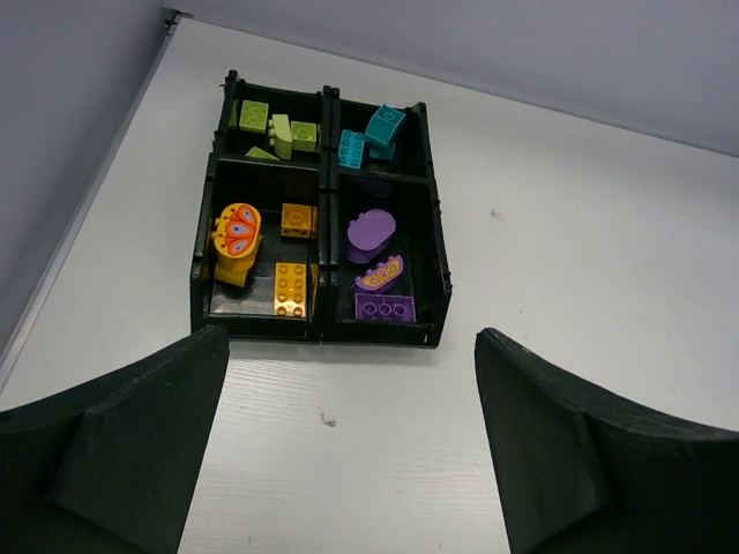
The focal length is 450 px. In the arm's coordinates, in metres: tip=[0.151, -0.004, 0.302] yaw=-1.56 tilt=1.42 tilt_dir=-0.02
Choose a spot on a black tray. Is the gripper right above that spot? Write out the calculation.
Black tray: at (326, 335)
Where the gripper would land: (283, 467)
Gap right in the image ≈ 0.026 m
Gap up in the image ≈ 0.115 m
Image right, in the arm's axes = (cos(yaw), sin(yaw)) = (cos(-1.56), sin(-1.56)) = (0.011, -1.000)
Image up, in the arm's axes = (-sin(yaw), cos(yaw)) = (1.000, 0.011)
Move = gap right × image right + gap up × image up = 0.026 × (0.011, -1.000) + 0.115 × (1.000, 0.011) = (0.115, -0.025) m
Goal = tip + move = (0.151, -0.004) + (0.115, -0.025) = (0.266, -0.029) m
Length of the move = √(0.115² + (-0.025)²) = 0.118 m
Lined up (within 0.02 m)? 0.118 ≥ 0.02, so no
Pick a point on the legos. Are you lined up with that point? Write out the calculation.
Legos: at (291, 286)
Where the gripper would land: (283, 467)
Gap right in the image ≈ -0.011 m
Gap up in the image ≈ 0.168 m
Image right, in the arm's axes = (cos(yaw), sin(yaw)) = (cos(-1.56), sin(-1.56)) = (0.011, -1.000)
Image up, in the arm's axes = (-sin(yaw), cos(yaw)) = (1.000, 0.011)
Move = gap right × image right + gap up × image up = -0.011 × (0.011, -1.000) + 0.168 × (1.000, 0.011) = (0.168, 0.013) m
Goal = tip + move = (0.151, -0.004) + (0.168, 0.013) = (0.319, 0.009) m
Length of the move = √(0.168² + 0.013²) = 0.169 m
Lined up (within 0.02 m)? 0.169 ≥ 0.02, so no
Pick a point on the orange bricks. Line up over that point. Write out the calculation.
Orange bricks: at (298, 219)
Where the gripper would land: (283, 467)
Gap right in the image ≈ -0.011 m (measured parallel to the ground, though from here the point appears right of the landing spot)
Gap up in the image ≈ 0.253 m
Image right, in the arm's axes = (cos(yaw), sin(yaw)) = (cos(-1.56), sin(-1.56)) = (0.011, -1.000)
Image up, in the arm's axes = (-sin(yaw), cos(yaw)) = (1.000, 0.011)
Move = gap right × image right + gap up × image up = -0.011 × (0.011, -1.000) + 0.253 × (1.000, 0.011) = (0.253, 0.014) m
Goal = tip + move = (0.151, -0.004) + (0.253, 0.014) = (0.404, 0.010) m
Length of the move = √(0.253² + 0.014²) = 0.253 m
Lined up already (within 0.02 m)? 0.253 ≥ 0.02, so no
